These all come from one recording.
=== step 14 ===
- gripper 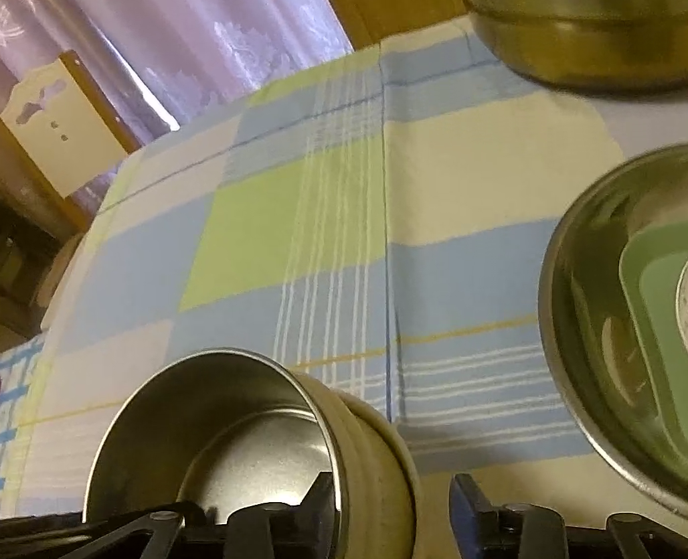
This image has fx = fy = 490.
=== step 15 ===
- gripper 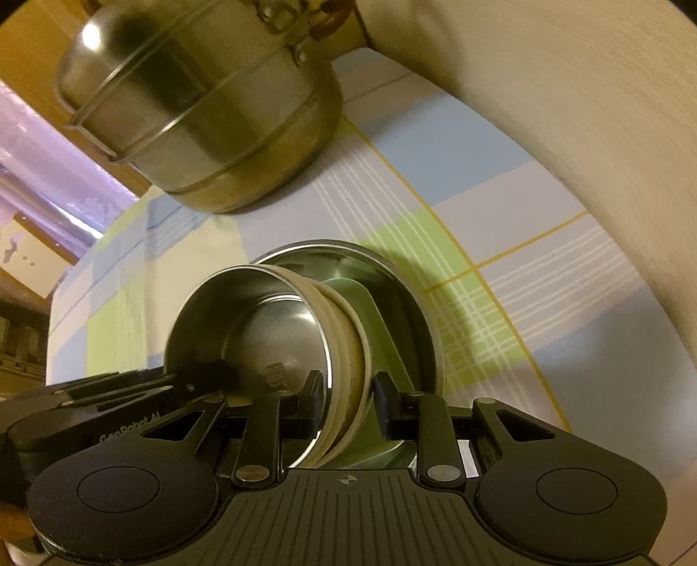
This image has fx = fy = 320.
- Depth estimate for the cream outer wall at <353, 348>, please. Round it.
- approx. 14 centimetres
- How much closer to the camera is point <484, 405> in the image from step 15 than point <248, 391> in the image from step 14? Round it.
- 8 centimetres
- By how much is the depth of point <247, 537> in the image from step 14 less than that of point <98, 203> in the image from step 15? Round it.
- 113 centimetres
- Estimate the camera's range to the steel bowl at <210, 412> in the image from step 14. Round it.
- approx. 17 centimetres
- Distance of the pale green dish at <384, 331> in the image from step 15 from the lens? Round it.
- approx. 22 centimetres
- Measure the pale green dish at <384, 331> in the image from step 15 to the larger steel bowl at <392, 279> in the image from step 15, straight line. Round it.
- approx. 4 centimetres
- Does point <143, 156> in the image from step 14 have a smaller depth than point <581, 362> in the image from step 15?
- no
